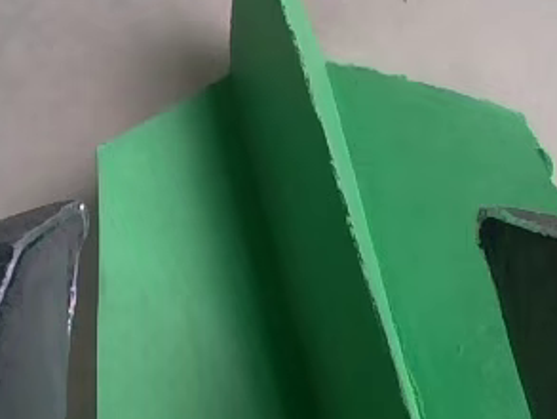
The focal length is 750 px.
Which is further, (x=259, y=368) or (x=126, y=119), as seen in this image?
(x=126, y=119)

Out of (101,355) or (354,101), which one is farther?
(354,101)

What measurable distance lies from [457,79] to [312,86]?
5.7cm

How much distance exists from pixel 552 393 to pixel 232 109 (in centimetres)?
11.1

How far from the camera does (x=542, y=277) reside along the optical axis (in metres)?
0.089

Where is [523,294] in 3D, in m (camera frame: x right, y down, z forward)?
(0.030, 0.010, 0.095)

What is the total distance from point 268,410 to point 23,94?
106mm

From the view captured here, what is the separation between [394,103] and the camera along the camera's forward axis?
176 mm

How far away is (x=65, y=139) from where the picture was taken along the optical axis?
0.184 m

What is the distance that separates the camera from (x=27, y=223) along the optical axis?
8.7cm

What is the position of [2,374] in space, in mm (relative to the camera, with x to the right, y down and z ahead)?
(-26, 15, 69)

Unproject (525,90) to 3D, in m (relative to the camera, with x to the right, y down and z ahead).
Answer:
(0.058, -0.028, 0.177)

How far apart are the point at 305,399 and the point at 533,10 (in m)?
0.114

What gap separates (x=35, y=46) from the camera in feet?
0.668

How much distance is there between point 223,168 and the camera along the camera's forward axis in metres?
0.177

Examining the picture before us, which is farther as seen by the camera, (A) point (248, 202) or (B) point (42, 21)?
(B) point (42, 21)

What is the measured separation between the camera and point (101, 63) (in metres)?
0.199

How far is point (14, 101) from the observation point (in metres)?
0.192

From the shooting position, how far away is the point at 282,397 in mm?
150

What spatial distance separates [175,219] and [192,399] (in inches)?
1.63

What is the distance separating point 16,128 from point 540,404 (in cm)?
14.4
